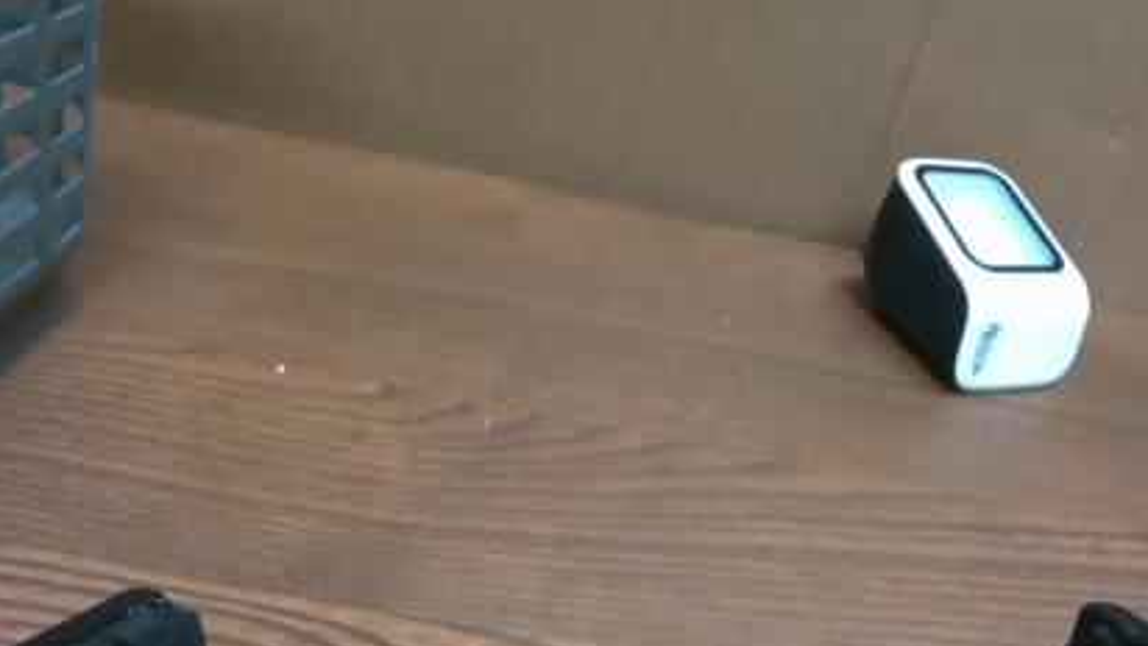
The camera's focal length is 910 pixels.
1. If a hook dragged the scanner horizontally until it reached the nearer side edge of the picture, would it move right or left?
Right
2. Which half of a mirrored copy of this photo contains the scanner, left or right?
Left
